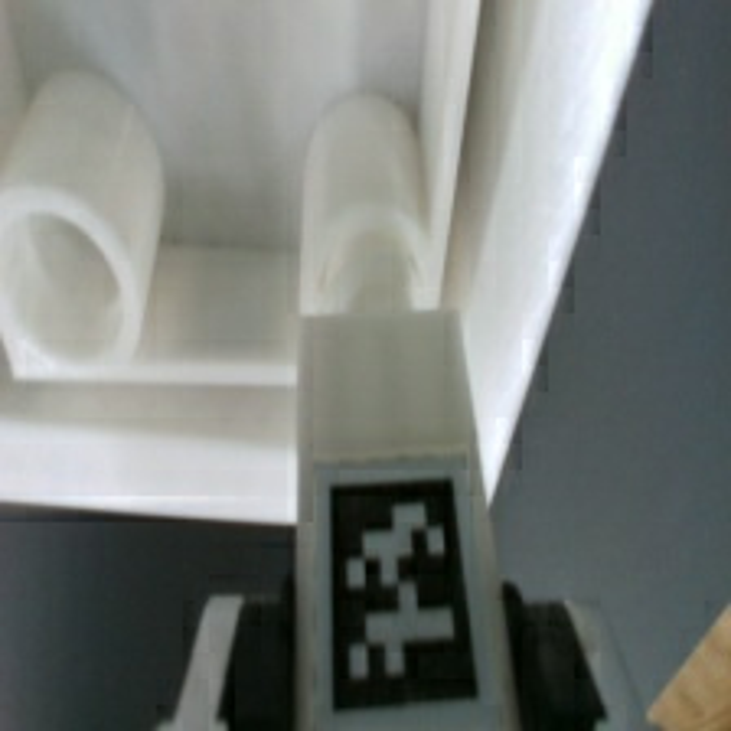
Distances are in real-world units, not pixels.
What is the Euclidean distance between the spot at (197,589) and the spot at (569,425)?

15.5 cm

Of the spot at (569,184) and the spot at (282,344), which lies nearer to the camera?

The spot at (569,184)

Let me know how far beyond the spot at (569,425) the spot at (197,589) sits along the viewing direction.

3.2 cm

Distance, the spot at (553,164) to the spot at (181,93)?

8.5 cm

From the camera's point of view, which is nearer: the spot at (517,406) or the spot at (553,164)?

The spot at (553,164)

